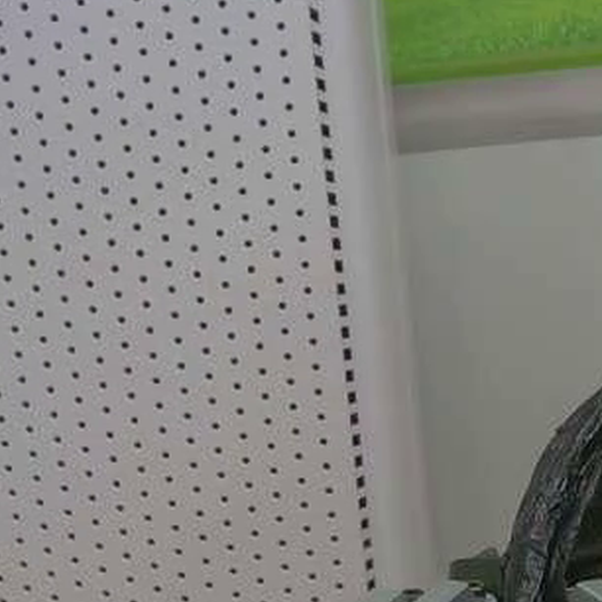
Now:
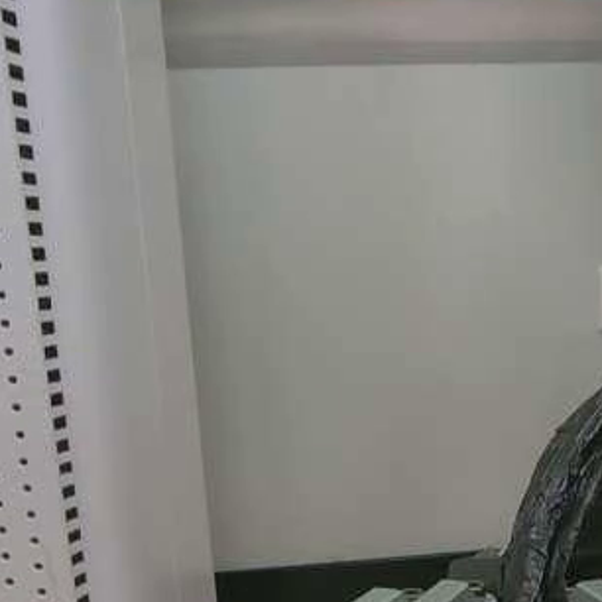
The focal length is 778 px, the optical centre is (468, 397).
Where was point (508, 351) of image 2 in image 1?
out of view
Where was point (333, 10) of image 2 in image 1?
[522, 91]
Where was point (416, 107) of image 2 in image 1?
[601, 174]
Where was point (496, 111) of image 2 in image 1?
out of view
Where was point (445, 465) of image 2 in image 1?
out of view
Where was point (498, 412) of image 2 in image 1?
out of view
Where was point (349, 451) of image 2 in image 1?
hidden
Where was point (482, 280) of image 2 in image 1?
out of view
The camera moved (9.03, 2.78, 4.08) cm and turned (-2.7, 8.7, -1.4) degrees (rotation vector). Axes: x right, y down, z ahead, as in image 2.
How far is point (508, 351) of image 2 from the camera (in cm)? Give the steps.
Match in image 1: out of view, so can't triangulate
Depth by eye ≈ 100.2 cm
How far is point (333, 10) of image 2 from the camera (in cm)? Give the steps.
Match in image 1: (522, 91)
Lens distortion: small
Without the rotation = (522, 91) rotated by (2.7, -8.7, 1.4) degrees = (412, 48)
Disparity in x = 412 - 333 = 79 px
Pixels from centre = 412 - 468 = -56 px
Depth = (focal length * move right - pixels from centre * move ahead) / disparity = (778 * 9.03 - (-56) * 4.08) / 79 = (7025.34 - (-228.48)) / 79 = 7253.82 / 79 = 91.8 cm
